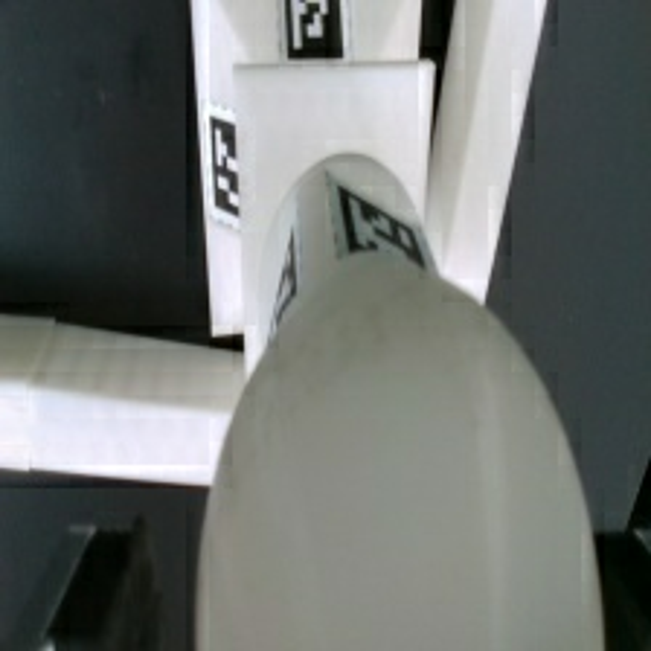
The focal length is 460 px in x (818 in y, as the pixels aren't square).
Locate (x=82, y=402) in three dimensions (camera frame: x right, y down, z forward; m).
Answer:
(-0.092, 0.017, 0.171)

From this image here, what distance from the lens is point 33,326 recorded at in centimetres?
18.5

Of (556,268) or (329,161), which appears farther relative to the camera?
(556,268)

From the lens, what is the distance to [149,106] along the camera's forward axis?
0.178m

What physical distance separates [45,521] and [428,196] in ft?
0.636

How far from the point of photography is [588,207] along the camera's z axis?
0.727 feet

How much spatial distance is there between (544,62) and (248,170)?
0.477ft

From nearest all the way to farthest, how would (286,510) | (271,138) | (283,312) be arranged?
(286,510), (283,312), (271,138)

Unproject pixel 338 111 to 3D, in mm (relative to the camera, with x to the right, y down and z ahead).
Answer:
(2, -31, 120)

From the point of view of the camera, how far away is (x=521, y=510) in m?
0.060

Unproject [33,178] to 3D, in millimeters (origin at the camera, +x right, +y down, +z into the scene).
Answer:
(-114, -31, 177)

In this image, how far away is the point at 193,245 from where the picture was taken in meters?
0.194

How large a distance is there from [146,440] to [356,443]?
14.3cm

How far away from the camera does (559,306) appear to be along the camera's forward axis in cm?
23.3

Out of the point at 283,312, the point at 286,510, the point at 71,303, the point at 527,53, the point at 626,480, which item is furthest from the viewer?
the point at 626,480

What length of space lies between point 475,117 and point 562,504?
0.398ft

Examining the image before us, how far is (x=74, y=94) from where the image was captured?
0.172 meters

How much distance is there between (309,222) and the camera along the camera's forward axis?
0.097 meters

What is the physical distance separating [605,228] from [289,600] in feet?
0.734

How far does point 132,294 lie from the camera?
195 millimetres

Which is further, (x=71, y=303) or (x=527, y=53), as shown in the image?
(x=71, y=303)

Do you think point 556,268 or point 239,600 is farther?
point 556,268

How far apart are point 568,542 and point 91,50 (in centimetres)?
17.7
